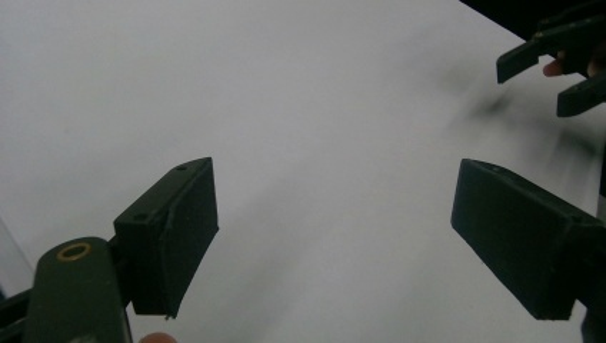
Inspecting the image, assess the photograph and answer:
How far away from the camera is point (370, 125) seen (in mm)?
258

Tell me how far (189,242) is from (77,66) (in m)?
0.20

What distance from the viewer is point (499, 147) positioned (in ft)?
0.96

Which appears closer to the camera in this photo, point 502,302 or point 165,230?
point 165,230

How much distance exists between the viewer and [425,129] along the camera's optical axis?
276 mm

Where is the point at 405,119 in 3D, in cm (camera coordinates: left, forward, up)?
(-9.1, 27.6, 4.7)

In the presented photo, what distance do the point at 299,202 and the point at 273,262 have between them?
1.67 inches

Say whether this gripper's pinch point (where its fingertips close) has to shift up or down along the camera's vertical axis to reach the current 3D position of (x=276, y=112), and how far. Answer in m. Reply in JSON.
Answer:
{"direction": "up", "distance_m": 0.052}

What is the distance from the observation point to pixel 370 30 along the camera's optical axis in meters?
0.35

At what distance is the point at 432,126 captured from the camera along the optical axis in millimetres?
281

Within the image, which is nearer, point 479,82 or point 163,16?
point 163,16

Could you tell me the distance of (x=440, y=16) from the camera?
423 mm

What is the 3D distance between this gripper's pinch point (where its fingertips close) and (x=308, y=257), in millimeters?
75

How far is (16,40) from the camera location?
8.11 inches

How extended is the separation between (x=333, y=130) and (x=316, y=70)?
7.2cm

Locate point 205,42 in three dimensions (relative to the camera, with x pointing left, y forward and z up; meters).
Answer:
(0.082, 0.258, 0.108)

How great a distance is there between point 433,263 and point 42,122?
0.25m

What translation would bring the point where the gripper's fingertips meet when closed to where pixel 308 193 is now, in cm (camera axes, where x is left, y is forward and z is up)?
(0.6, 8.8, -0.7)

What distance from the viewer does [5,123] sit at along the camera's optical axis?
172 millimetres

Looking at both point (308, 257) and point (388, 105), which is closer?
point (308, 257)

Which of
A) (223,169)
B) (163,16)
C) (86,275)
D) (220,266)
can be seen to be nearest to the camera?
(86,275)

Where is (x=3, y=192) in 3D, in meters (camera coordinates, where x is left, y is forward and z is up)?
(0.148, 0.152, -0.010)

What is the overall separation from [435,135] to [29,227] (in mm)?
285

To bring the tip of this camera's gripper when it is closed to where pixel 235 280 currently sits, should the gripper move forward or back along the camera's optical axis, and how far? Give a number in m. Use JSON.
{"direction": "forward", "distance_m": 0.045}

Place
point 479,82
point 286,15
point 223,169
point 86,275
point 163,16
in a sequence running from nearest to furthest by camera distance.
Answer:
point 86,275 → point 223,169 → point 163,16 → point 286,15 → point 479,82

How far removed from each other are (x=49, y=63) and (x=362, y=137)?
0.22 m

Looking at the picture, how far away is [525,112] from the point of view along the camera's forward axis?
0.34 metres
